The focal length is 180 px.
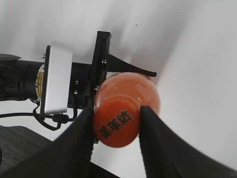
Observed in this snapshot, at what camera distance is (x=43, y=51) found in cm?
37.4

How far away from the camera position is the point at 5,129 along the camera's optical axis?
1.22 meters

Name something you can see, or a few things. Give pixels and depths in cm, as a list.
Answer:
- cap (116, 126): 11.0 cm

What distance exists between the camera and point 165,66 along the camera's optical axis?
0.33m

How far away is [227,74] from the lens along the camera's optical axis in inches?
12.28

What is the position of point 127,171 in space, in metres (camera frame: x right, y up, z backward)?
(0.016, -0.176, -0.360)

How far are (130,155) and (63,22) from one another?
11.46 inches

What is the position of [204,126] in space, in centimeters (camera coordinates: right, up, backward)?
(15.2, -7.9, -32.6)

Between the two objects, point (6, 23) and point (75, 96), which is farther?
point (6, 23)

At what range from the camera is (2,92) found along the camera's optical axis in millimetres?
255

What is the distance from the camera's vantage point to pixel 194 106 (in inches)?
12.88

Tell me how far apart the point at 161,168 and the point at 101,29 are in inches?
12.26

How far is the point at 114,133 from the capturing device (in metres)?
0.11

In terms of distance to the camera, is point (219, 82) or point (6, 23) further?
point (6, 23)

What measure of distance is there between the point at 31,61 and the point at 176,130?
0.27 metres

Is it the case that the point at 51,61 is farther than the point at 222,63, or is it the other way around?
the point at 222,63

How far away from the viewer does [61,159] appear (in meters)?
0.07

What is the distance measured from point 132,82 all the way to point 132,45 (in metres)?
0.20
